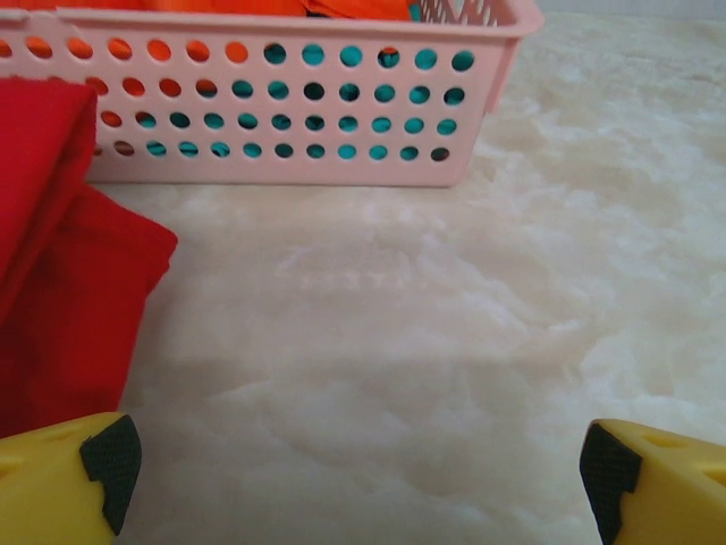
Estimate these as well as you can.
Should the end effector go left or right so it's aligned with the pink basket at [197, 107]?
left
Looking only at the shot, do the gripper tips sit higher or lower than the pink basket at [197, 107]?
lower
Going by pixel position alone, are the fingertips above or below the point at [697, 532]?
above
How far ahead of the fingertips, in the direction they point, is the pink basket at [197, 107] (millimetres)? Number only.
129
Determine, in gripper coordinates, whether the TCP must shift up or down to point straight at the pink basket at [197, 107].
up
